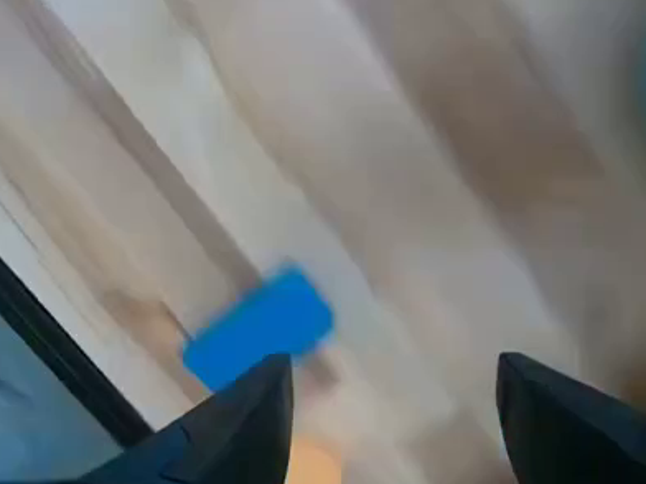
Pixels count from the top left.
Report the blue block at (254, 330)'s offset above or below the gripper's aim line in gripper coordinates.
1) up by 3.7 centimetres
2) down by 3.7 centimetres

2

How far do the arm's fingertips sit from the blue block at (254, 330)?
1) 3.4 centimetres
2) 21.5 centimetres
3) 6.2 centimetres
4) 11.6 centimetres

4

